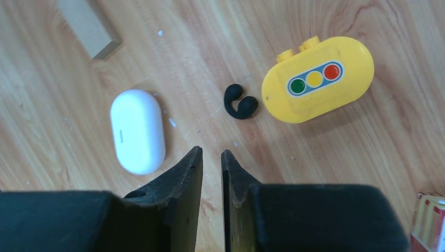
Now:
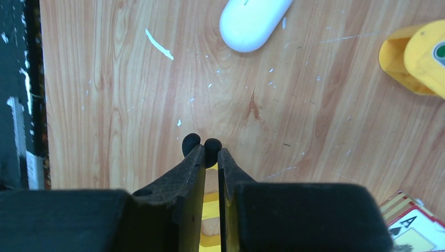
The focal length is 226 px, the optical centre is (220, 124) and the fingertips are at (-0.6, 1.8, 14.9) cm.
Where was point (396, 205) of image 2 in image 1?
[426, 215]
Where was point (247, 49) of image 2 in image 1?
[152, 169]
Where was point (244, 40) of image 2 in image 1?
[143, 166]
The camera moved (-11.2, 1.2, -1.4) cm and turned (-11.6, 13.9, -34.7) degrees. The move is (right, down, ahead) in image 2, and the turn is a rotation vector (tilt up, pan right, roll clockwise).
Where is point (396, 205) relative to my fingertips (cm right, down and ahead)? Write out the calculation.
Same point in image 1: (426, 215)
Lens distortion: small
Without the rotation = (426, 215) rotated by (11.6, -13.9, 34.7) degrees = (278, 224)
Disparity in x = 278 - 396 = -118 px
Pixels from centre = 278 - 220 = 58 px
Depth = (focal length · move right - pixels from centre · move ahead) / disparity = (226 · (-11.2) - 58 · (-1.4)) / (-118) = (-2531.2 - (-81.2)) / (-118) = -2450 / (-118) = 20.8 cm
Right of the camera ≈ 16.5 cm
Down from the camera ≈ 7.5 cm
Offset = (right, down, depth) - fingertips = (16.5, 7.5, 20.8) - (-0.6, 1.8, 14.9) = (17.1, 5.7, 5.9) cm
Is that point where the fingertips would close? no
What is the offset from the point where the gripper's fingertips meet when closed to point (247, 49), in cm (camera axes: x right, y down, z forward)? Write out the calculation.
Same point in image 1: (152, 169)
Lens distortion: small
Without the rotation = (152, 169) rotated by (11.6, -13.9, 34.7) degrees = (88, 58)
Disparity in x = 88 - 247 = -159 px
Pixels from centre = 88 - 220 = -132 px
Depth = (focal length · move right - pixels from centre · move ahead) / disparity = (226 · (-11.2) - (-132) · (-1.4)) / (-159) = (-2531.2 - 184.8) / (-159) = -2716 / (-159) = 17.1 cm
Right of the camera = (x - centre x) · depth / focal length = (247 - 220) · 17.1 / 226 = 2.0 cm
Down from the camera = (y - centre y) · depth / focal length = (49 - 124) · 17.1 / 226 = -5.7 cm
Offset = (right, down, depth) - fingertips = (2.0, -5.7, 17.1) - (-0.6, 1.8, 14.9) = (2.6, -7.5, 2.2) cm
Is that point where the fingertips would close? no
